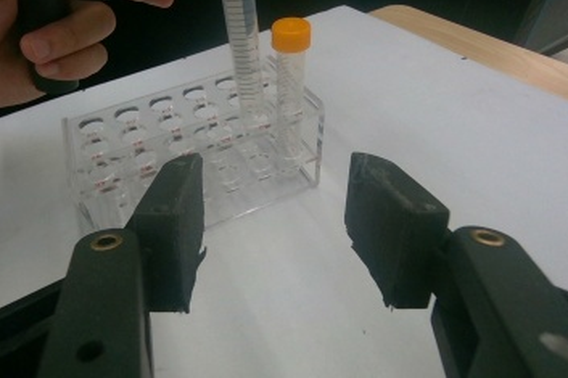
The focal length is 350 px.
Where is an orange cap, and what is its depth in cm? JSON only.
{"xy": [290, 28], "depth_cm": 18.1}
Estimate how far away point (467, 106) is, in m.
0.314
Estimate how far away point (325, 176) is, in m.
0.272
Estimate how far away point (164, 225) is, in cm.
7.4
